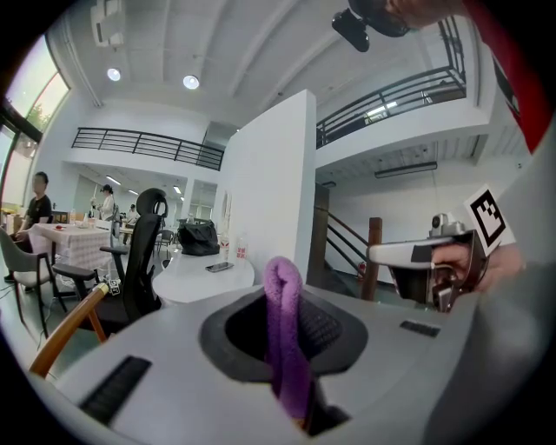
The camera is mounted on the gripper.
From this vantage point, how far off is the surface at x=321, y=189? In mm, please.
711 mm

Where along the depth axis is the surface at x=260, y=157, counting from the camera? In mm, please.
1163 mm

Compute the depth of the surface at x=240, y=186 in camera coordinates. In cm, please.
156.3 cm

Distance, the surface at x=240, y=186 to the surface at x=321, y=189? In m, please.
1.150 m

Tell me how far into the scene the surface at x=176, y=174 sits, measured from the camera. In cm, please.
314.7 cm

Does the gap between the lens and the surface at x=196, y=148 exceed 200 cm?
Yes

